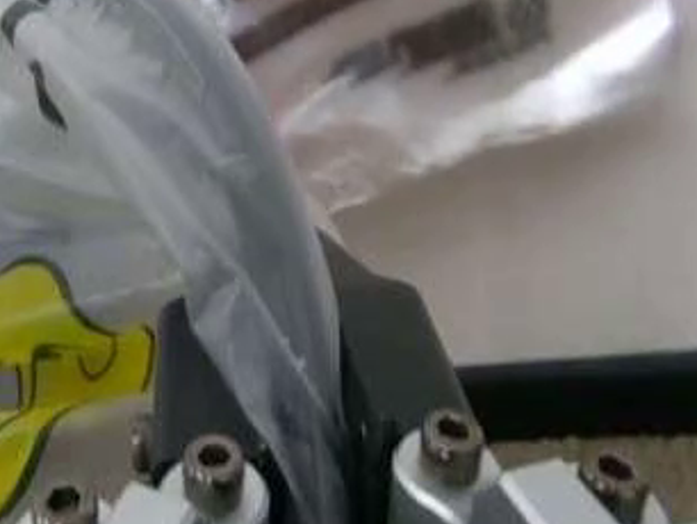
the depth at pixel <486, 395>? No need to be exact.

Roughly 550 mm

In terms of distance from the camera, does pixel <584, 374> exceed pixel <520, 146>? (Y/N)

Y

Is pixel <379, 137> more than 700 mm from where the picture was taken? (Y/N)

N

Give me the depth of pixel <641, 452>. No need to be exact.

Roughly 515 mm

